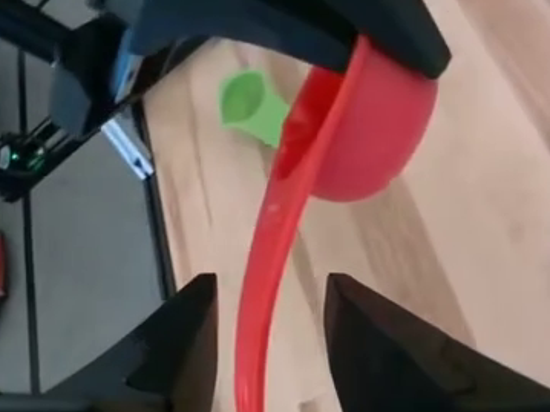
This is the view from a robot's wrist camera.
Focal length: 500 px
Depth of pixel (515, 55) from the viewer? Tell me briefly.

The distance between the lens and pixel (515, 55) is 33.5 cm.

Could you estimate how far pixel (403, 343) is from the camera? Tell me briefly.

Along the camera's viewing axis, pixel (403, 343) is 7.5 cm out.

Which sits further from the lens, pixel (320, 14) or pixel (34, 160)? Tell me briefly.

Between pixel (34, 160) and pixel (320, 14), the one lying at greater depth is pixel (34, 160).

